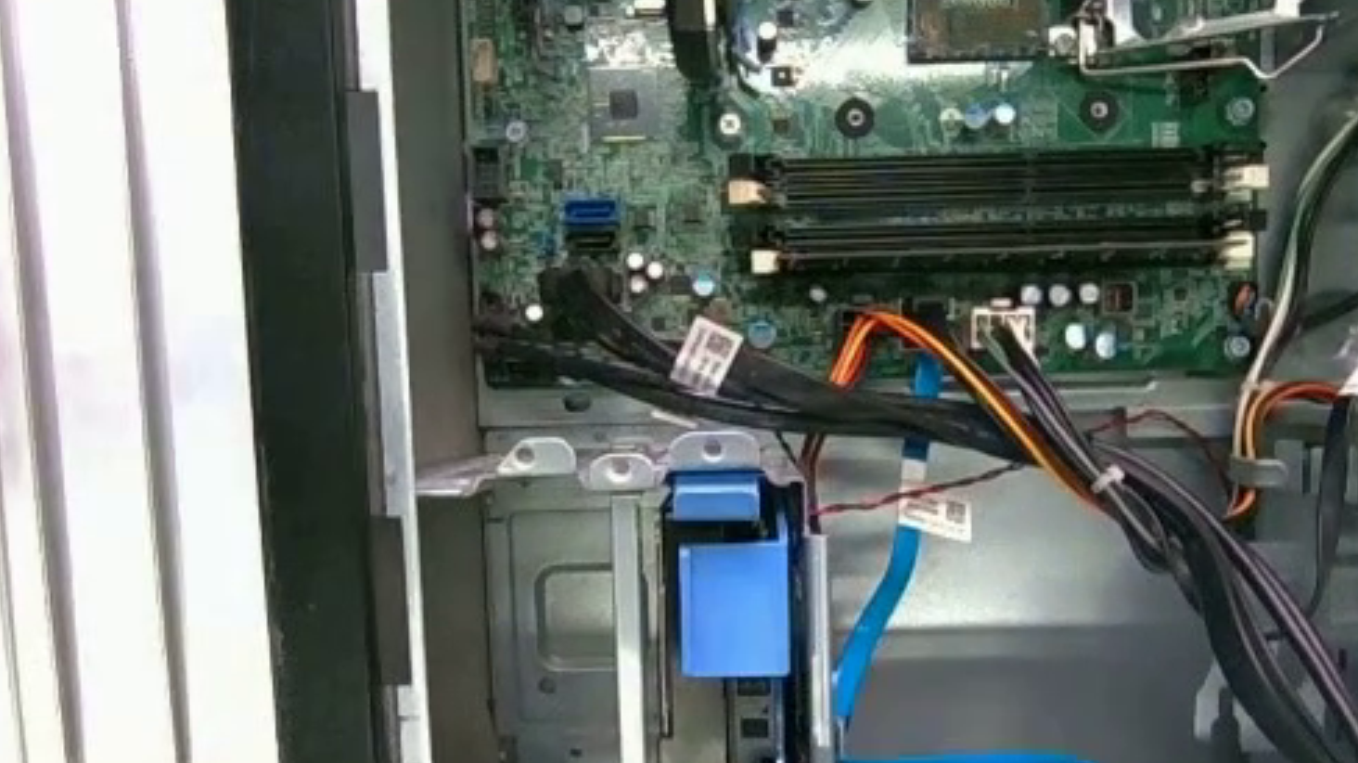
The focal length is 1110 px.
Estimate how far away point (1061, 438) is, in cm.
29.6
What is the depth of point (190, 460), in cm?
37.7
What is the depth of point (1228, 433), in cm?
35.4
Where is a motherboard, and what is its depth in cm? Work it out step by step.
Pixel: (780, 90)
Opposite edges: (468, 98), (1259, 98)
Apparent size = 1259 − 468 = 791 px
True size ≈ 24.5 cm
Distance from the camera = focal length × true size / apparent size = 1110 × 24.5 / 791 = 34.4 cm
